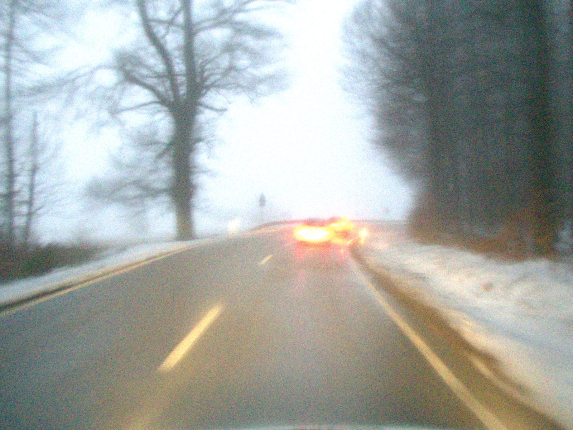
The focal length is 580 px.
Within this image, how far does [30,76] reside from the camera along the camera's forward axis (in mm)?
16219

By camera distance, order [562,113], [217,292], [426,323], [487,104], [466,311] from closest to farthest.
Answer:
1. [426,323]
2. [466,311]
3. [217,292]
4. [562,113]
5. [487,104]

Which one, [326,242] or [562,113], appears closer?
[562,113]

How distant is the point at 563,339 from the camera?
8856 mm

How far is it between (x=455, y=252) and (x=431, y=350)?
15787 mm

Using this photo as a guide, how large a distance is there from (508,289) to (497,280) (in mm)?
1410

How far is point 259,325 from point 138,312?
205 centimetres

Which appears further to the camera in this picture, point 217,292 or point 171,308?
point 217,292

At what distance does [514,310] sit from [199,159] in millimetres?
28717

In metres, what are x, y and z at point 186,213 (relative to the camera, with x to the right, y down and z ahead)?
(-6.38, -0.11, 37.25)

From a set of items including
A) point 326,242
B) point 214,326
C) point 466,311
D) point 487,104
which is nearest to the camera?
point 214,326

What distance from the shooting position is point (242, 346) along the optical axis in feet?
22.4

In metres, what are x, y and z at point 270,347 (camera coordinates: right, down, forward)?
(-0.19, 1.50, 6.89)

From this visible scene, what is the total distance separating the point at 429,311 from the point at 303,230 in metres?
20.2

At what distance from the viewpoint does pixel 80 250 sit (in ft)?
81.3

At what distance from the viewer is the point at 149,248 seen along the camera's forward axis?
68.6 ft

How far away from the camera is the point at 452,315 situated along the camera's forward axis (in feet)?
31.5

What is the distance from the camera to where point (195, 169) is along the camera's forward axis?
37.9 meters

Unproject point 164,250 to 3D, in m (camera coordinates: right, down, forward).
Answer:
(-4.44, 1.22, 21.23)

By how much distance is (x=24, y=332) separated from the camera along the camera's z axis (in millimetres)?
7457

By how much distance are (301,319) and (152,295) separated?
3499 mm

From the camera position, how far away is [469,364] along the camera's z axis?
655cm

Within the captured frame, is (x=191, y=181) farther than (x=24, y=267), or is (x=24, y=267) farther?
(x=191, y=181)
